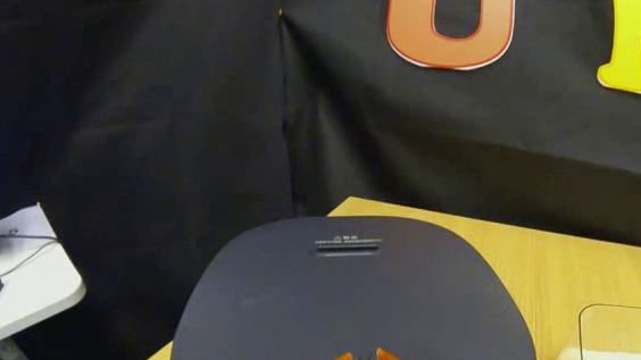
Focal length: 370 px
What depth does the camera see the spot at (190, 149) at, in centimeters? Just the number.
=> 82.1
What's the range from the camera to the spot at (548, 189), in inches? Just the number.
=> 23.8
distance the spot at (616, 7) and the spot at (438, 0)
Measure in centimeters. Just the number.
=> 36.2
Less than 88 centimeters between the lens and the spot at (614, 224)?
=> Yes.
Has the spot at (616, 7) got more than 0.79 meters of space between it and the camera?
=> No.
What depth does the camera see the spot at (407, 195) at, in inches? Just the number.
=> 31.4
